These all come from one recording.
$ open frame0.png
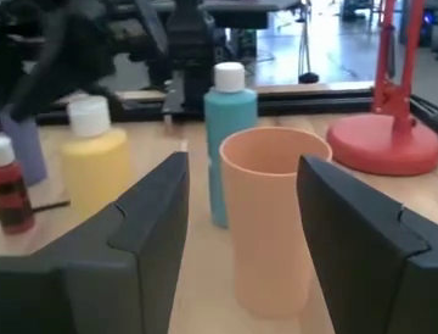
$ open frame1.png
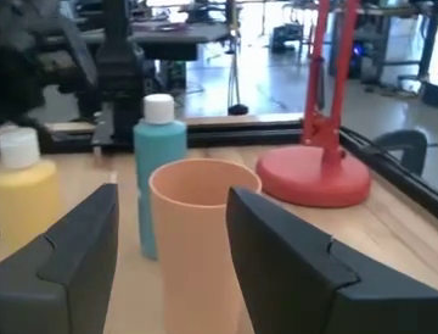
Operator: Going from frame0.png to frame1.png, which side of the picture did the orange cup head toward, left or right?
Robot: left
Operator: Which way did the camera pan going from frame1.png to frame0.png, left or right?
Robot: left
